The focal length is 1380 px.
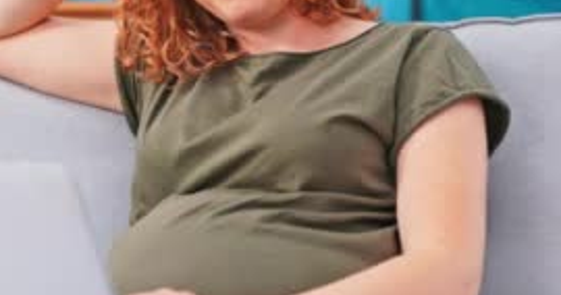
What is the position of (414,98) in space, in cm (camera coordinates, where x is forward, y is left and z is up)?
(132, -13, 5)

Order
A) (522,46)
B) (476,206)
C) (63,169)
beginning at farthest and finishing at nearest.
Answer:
(522,46) > (476,206) > (63,169)

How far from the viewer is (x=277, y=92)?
140cm

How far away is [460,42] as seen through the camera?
1.42 m

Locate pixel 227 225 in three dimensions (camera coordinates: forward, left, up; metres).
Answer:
(1.33, 0.05, -0.07)

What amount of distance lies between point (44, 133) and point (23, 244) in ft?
1.89

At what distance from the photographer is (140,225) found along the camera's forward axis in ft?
4.52

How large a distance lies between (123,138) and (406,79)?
37 centimetres

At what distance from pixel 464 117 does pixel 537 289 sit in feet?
0.78

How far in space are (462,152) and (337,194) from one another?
0.13 m

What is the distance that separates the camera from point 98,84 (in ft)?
5.04

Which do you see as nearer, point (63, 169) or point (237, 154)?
point (63, 169)

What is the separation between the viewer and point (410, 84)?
1.35 meters

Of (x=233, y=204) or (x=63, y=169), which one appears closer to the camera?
(x=63, y=169)

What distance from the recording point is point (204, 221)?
1.34m

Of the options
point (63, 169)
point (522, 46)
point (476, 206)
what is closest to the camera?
point (63, 169)

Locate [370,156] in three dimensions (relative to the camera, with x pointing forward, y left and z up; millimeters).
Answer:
(1340, -86, -9)

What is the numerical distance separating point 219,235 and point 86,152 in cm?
29

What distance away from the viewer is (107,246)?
154cm

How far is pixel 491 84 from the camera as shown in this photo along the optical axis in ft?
4.54

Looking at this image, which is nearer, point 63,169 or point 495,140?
point 63,169

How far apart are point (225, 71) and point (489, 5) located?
248 cm

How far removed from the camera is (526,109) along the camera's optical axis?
4.87ft
